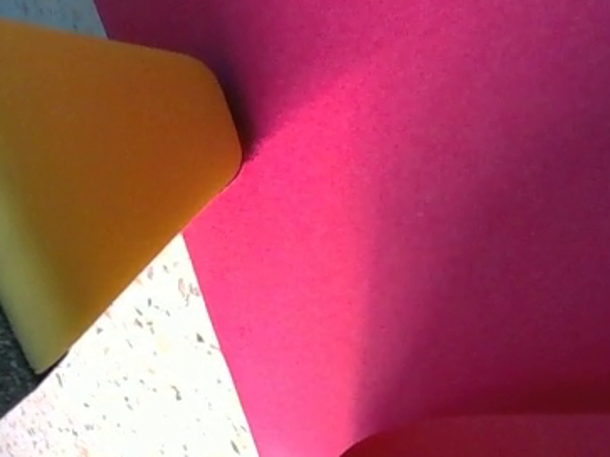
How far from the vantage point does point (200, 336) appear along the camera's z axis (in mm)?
116

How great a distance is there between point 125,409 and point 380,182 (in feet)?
0.330

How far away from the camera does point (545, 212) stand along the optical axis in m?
0.064

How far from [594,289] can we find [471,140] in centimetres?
1.9

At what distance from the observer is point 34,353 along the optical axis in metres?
0.061

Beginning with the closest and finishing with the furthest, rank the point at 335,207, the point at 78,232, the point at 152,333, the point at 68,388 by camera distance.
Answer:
the point at 78,232 → the point at 335,207 → the point at 152,333 → the point at 68,388

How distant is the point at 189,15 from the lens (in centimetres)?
9.0

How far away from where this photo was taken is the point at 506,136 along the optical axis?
2.56 inches

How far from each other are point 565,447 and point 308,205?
0.042 m

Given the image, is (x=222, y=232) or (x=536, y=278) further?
(x=222, y=232)

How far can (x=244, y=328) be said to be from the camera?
10.6 cm

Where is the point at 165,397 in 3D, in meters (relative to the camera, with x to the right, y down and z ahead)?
(-0.029, 0.035, 0.134)

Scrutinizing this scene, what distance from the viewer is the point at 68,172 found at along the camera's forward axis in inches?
2.48

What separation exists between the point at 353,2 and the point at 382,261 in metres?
0.030

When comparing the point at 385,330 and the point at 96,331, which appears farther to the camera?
the point at 96,331

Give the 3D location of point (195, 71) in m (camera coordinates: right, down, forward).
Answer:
(-0.013, -0.019, 0.081)

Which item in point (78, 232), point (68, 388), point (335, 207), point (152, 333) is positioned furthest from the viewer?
point (68, 388)

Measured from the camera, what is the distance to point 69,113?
0.211 ft

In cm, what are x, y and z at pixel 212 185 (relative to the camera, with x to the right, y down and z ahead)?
(-1.1, -0.5, 8.1)

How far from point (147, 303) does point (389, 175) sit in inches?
2.63

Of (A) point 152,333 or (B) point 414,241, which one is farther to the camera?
(A) point 152,333

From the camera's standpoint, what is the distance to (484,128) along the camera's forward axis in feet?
0.217
